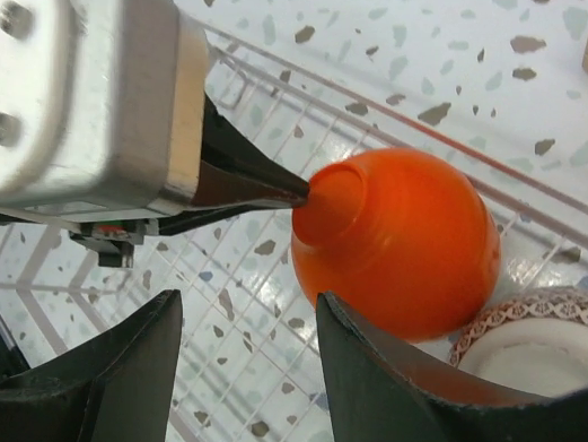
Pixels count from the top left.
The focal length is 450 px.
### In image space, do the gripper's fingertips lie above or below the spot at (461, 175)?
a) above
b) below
b

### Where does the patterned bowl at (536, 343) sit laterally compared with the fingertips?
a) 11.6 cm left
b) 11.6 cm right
b

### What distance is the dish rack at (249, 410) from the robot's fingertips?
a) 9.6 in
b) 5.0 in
a

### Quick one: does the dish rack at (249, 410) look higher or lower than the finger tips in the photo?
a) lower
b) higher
a

